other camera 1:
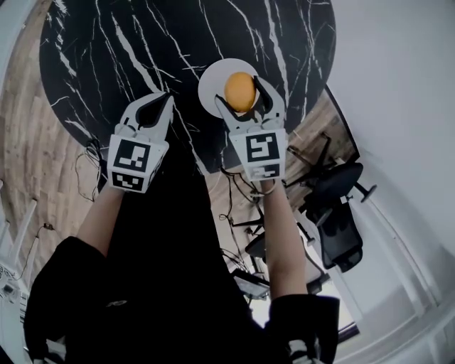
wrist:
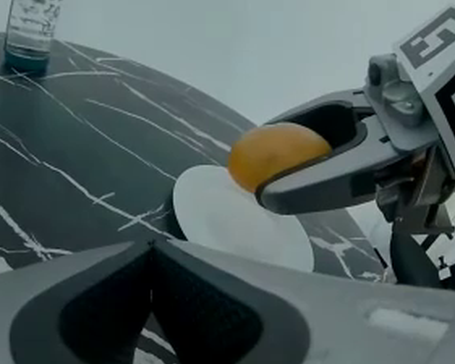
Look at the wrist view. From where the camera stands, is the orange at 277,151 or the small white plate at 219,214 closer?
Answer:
the orange
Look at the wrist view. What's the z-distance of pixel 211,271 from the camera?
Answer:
roughly 8.8 centimetres
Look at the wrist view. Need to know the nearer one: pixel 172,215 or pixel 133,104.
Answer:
pixel 172,215
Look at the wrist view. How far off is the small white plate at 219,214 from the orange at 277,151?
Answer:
roughly 8.8 centimetres
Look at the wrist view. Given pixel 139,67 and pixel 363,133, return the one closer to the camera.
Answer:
pixel 363,133
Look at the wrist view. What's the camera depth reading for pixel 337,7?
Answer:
roughly 66.7 centimetres
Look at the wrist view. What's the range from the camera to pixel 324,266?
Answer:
roughly 27.8 centimetres
